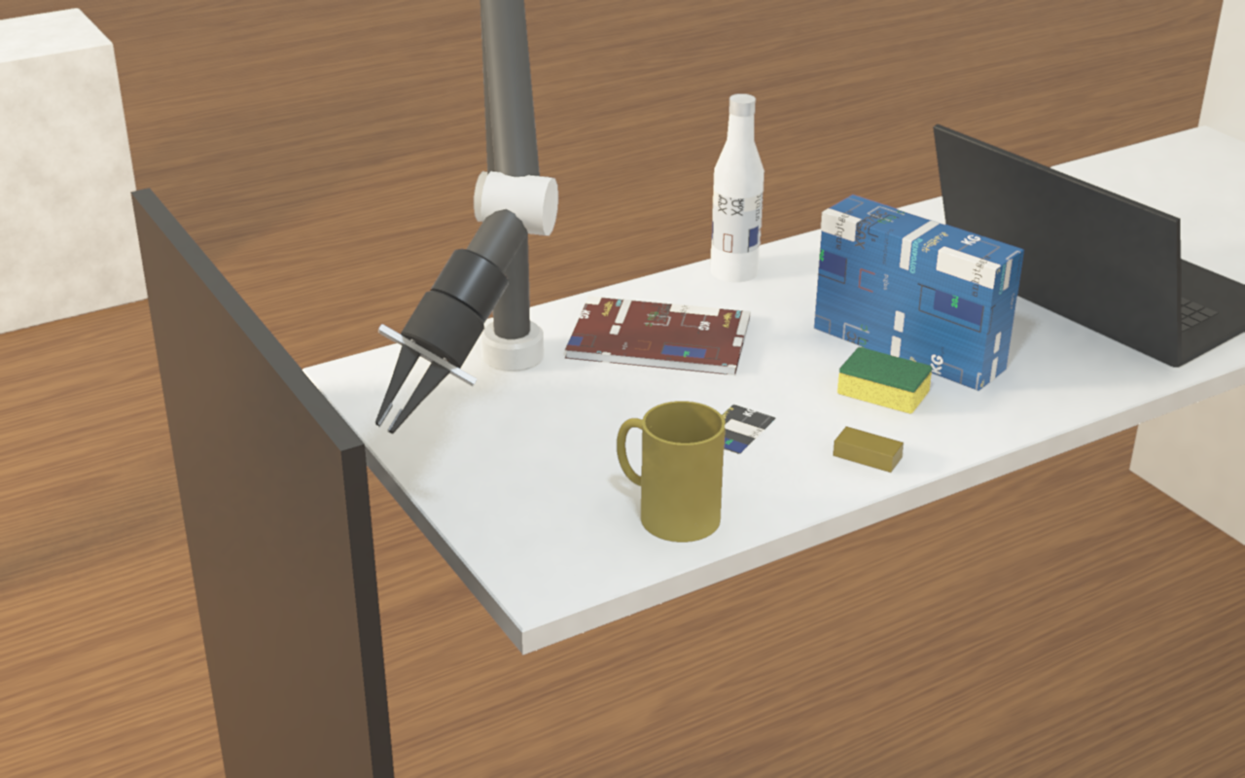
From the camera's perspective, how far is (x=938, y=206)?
2.245m

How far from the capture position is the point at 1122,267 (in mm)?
1838

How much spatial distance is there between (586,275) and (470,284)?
1973 mm

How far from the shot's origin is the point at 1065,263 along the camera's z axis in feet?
6.271

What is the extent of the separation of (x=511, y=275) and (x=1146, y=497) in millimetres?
1428

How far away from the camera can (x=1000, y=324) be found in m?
1.808

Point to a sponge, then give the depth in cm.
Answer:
(884, 379), 178.2 cm

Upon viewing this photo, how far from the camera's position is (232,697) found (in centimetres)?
190.7

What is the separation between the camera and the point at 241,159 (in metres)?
3.972

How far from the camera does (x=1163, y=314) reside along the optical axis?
183.2 centimetres

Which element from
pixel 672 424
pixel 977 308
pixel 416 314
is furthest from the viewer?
pixel 977 308

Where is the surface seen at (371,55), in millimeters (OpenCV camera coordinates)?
(-705, -934, 4598)

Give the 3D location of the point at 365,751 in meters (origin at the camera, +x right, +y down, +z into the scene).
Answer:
(-0.226, 0.318, 1.440)

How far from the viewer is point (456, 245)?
3.575m

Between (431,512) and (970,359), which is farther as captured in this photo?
(970,359)

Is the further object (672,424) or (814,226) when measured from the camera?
(814,226)

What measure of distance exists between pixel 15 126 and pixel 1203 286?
7.047 feet

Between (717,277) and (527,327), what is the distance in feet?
1.023
